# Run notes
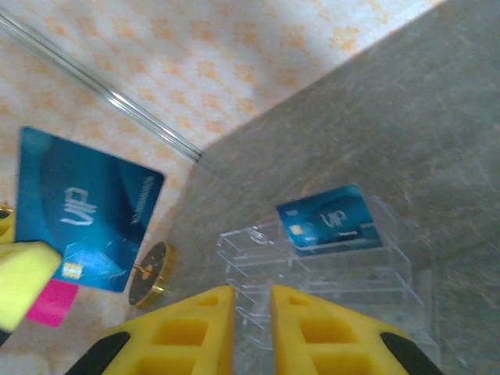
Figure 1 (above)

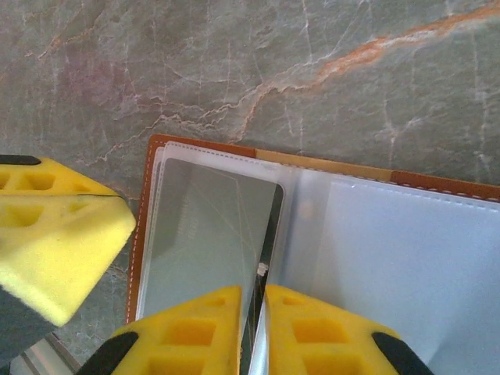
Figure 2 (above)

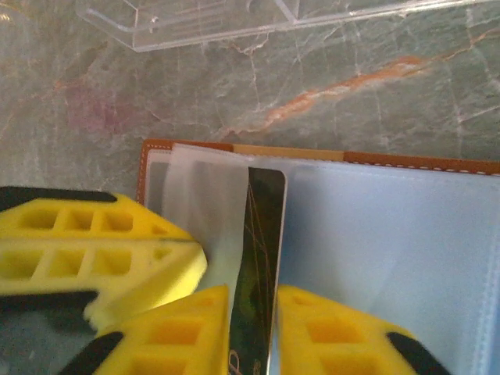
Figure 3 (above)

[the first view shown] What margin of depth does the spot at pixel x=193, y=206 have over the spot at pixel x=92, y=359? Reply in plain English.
The camera's distance to the spot at pixel x=193, y=206 is greater than its distance to the spot at pixel x=92, y=359 by 0.693 metres.

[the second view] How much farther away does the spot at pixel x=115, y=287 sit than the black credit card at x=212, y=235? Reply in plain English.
The spot at pixel x=115, y=287 is more remote from the camera than the black credit card at x=212, y=235 by 0.040 metres.

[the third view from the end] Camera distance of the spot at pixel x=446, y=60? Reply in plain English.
The image puts the spot at pixel x=446, y=60 at a depth of 0.382 metres.

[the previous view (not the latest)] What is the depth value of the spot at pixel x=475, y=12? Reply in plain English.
Looking through the camera, the spot at pixel x=475, y=12 is about 0.074 metres away.

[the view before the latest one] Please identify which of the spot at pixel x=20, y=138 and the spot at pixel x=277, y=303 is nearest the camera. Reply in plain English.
Comparing the spot at pixel x=20, y=138 with the spot at pixel x=277, y=303, the nearer to the camera is the spot at pixel x=277, y=303.

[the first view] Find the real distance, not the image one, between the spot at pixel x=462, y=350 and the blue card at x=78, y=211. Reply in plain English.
distance from the spot at pixel x=462, y=350 to the blue card at x=78, y=211 is roughly 0.268 metres

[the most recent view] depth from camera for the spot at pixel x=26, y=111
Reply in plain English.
Measured from the camera, the spot at pixel x=26, y=111 is 0.255 metres away.

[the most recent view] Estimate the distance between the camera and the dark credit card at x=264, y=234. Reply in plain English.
From where the picture was taken, the dark credit card at x=264, y=234 is about 0.088 metres away.

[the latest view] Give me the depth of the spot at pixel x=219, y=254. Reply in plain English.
The spot at pixel x=219, y=254 has a depth from the camera of 0.112 metres.

